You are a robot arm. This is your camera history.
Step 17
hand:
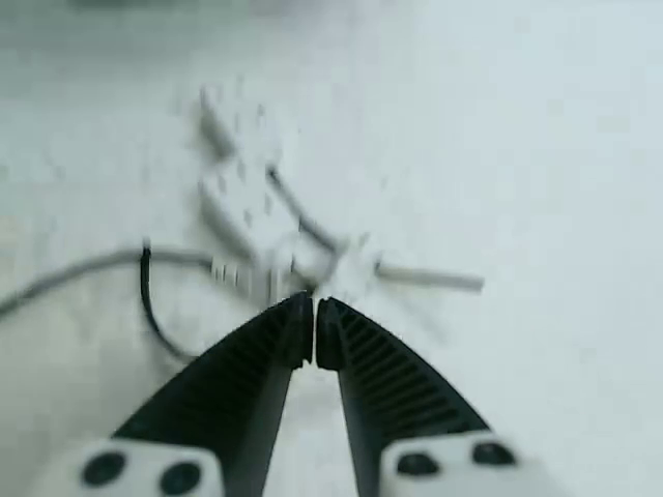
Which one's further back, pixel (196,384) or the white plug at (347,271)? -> the white plug at (347,271)
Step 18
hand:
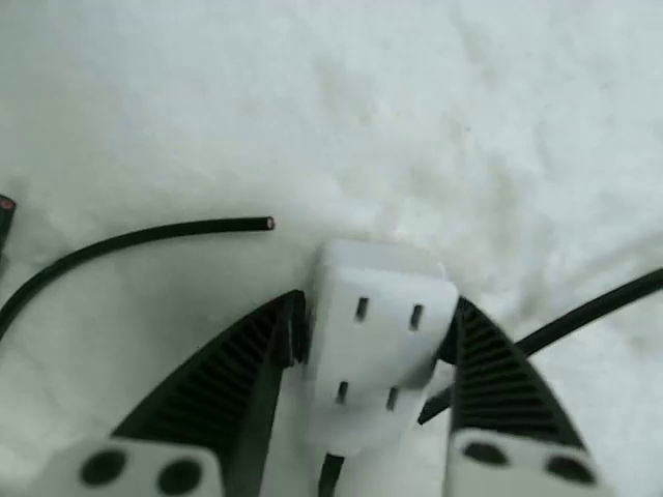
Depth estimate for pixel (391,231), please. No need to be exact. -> ~124 mm
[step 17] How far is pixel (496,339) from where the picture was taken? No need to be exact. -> ~228 mm
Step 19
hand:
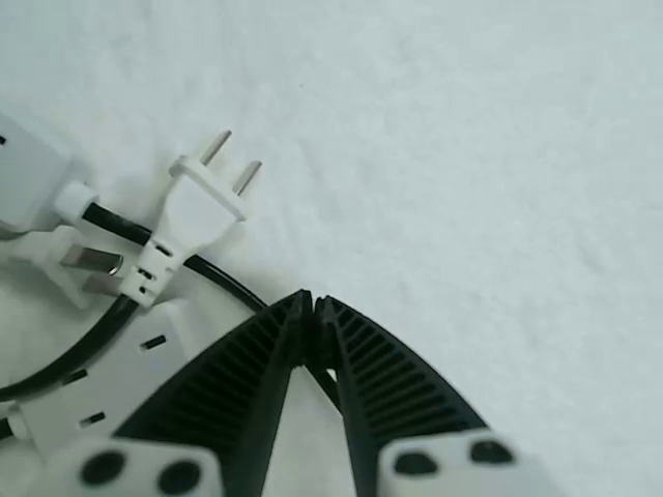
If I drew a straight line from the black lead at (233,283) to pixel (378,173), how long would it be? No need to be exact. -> ~54 mm
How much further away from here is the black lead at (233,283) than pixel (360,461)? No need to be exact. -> ~53 mm
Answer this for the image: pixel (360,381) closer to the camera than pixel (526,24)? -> yes
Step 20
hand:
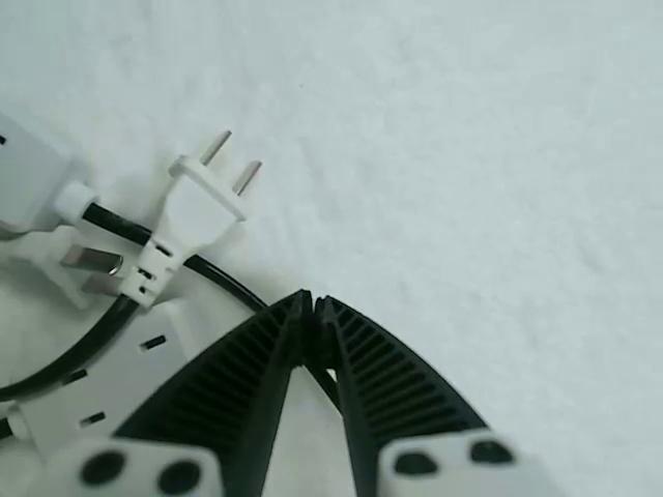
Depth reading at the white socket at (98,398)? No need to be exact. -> ~123 mm
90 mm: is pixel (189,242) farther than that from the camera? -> yes
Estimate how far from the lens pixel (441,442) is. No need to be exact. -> ~78 mm
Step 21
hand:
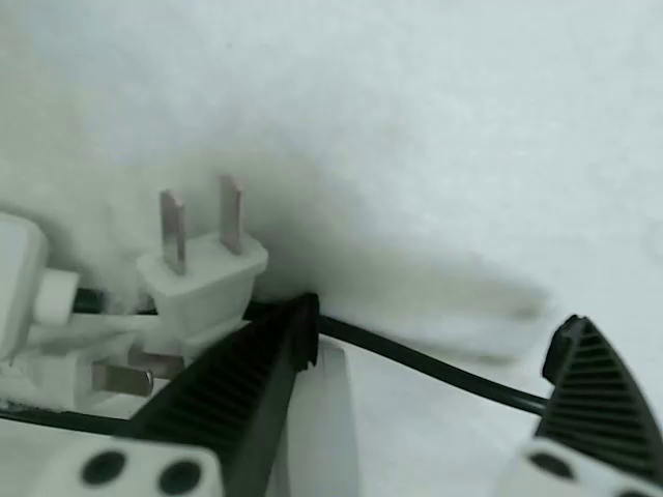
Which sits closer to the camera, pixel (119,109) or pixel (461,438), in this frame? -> pixel (119,109)
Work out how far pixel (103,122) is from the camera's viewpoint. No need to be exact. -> ~96 mm
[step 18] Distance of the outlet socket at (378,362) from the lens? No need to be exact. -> ~117 mm
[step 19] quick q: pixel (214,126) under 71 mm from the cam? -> no
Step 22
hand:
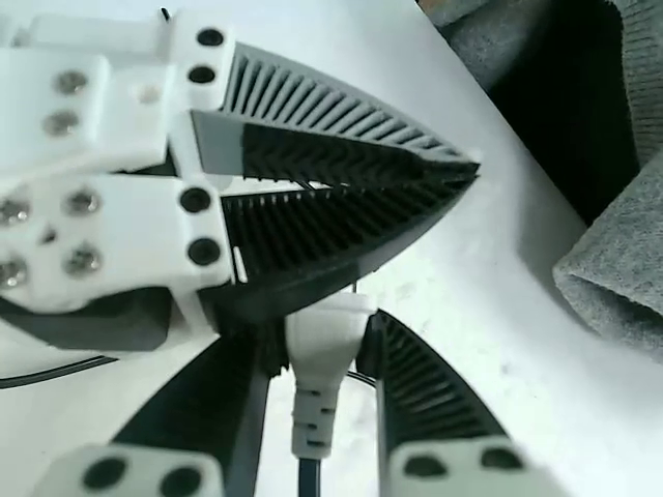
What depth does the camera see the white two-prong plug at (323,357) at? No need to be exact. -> ~128 mm
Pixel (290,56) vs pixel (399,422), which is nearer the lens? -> pixel (399,422)
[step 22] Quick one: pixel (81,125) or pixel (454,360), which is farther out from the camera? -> pixel (454,360)
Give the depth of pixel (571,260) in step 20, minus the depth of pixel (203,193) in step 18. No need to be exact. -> 25 mm
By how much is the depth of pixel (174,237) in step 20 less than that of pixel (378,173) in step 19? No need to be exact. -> 23 mm
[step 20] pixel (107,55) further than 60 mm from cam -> yes
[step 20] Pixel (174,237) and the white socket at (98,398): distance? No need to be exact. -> ~47 mm
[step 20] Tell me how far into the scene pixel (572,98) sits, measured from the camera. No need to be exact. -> ~147 mm
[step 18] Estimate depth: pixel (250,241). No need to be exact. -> ~126 mm
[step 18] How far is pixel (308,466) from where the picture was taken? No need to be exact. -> ~157 mm
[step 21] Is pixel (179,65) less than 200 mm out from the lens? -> yes
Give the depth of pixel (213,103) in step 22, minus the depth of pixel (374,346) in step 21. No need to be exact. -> -21 mm
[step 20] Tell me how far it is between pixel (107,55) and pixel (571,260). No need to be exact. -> ~154 mm
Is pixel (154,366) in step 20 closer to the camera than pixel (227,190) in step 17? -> yes
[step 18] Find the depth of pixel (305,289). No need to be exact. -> ~133 mm
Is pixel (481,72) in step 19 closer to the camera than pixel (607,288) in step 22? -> yes
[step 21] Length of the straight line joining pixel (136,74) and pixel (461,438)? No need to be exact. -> ~161 mm
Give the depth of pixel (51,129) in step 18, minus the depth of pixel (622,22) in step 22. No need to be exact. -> -226 mm
